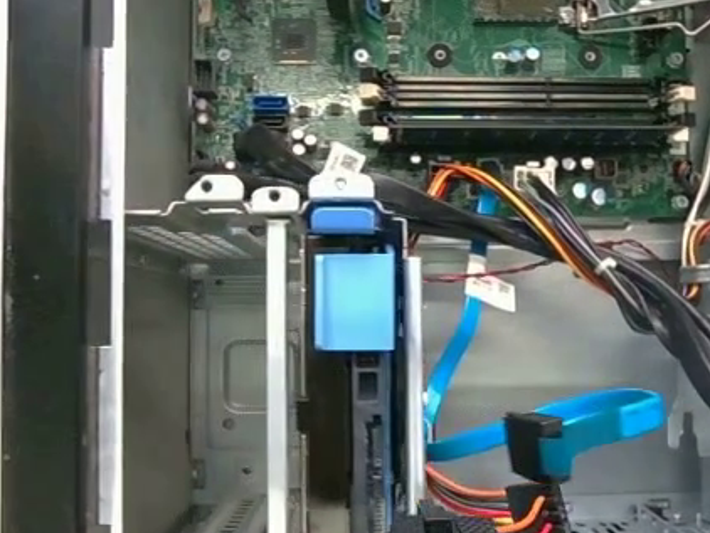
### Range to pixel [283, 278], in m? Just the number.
0.184

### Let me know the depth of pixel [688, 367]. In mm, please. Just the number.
224

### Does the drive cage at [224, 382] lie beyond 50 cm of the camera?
no

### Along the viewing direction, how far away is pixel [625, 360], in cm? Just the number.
33.4

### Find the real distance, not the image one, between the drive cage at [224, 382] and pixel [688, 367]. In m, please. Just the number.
0.212

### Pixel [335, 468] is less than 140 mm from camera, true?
no

